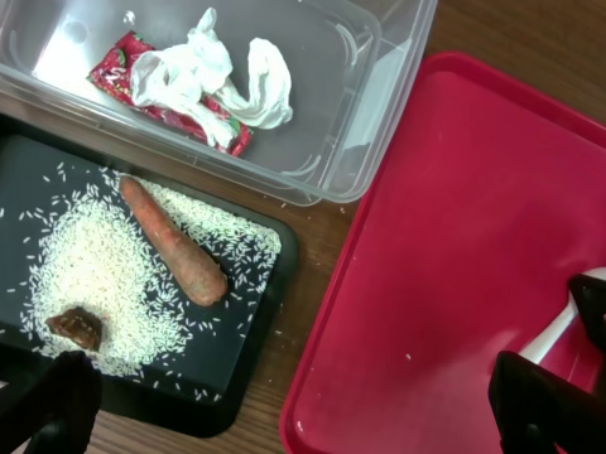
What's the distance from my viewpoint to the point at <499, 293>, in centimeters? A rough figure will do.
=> 41
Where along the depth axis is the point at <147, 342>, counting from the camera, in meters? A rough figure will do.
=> 0.35
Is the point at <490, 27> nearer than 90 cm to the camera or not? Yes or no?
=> yes
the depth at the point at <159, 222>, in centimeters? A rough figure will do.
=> 33
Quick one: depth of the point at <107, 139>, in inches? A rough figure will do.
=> 13
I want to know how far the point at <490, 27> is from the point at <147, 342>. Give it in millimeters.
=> 436
